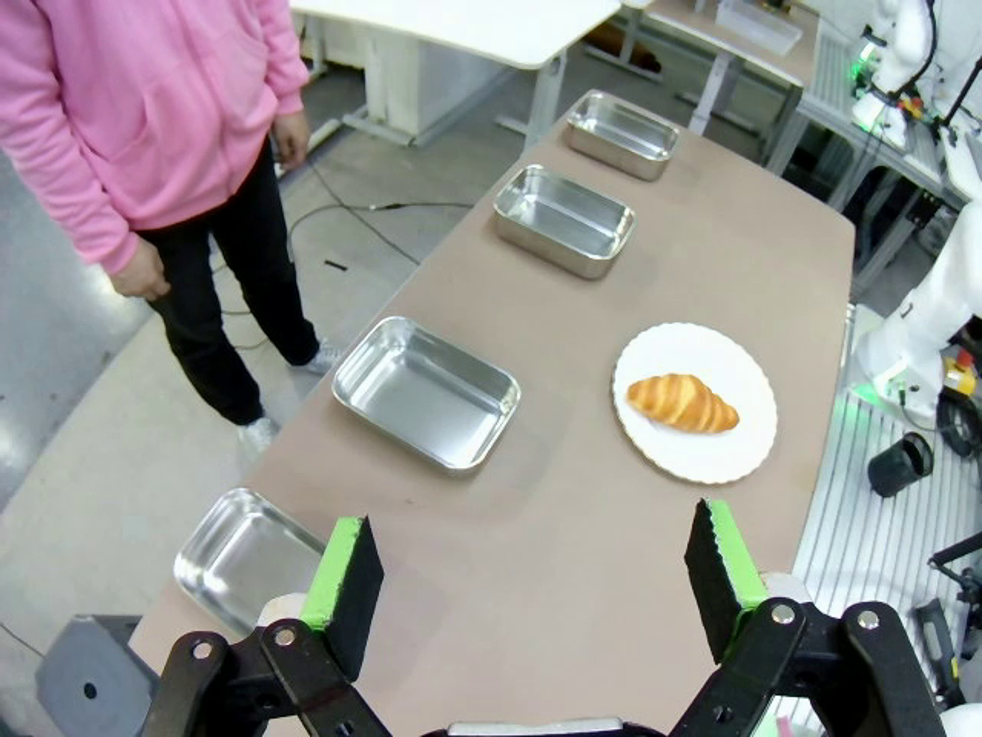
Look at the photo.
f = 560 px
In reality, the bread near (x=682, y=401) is 6.6 cm wide.
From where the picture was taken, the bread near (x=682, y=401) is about 62.3 cm away.
